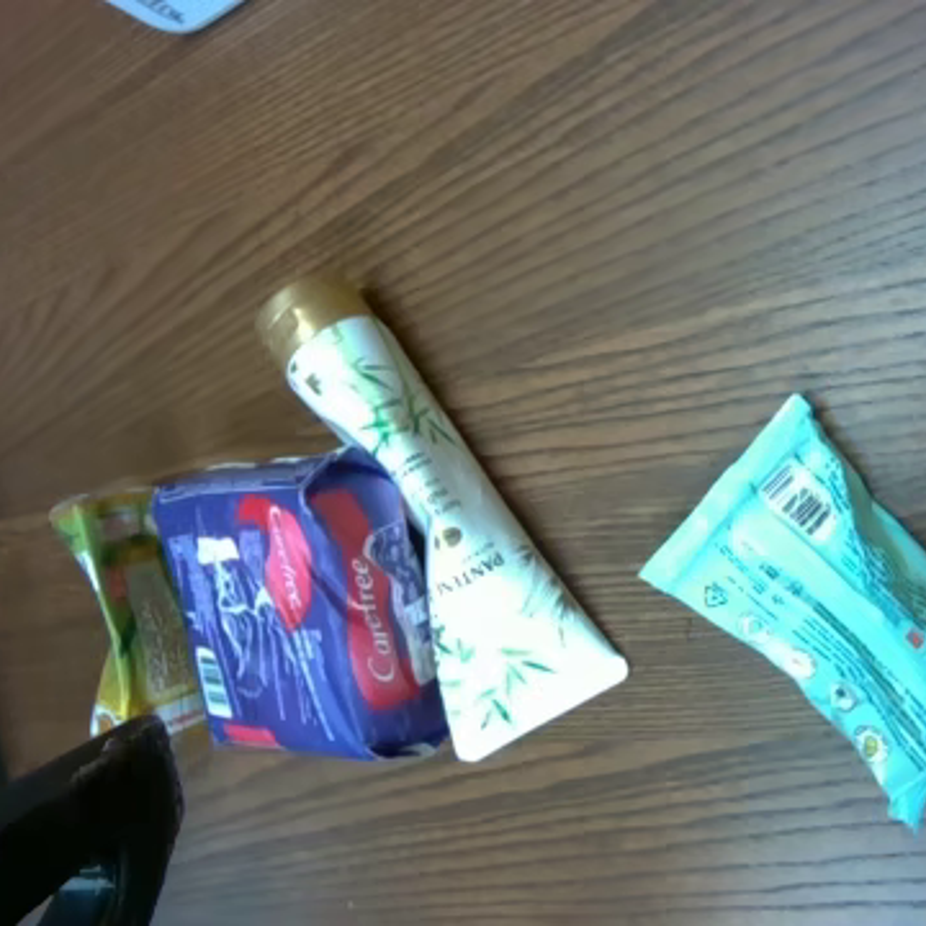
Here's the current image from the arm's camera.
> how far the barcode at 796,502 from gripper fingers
0.203 m.
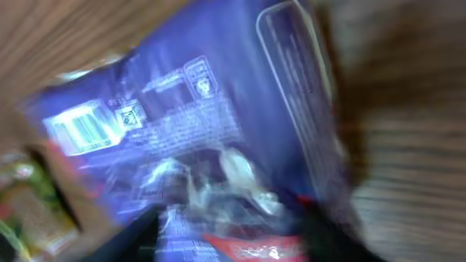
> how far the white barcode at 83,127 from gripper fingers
0.152 m.
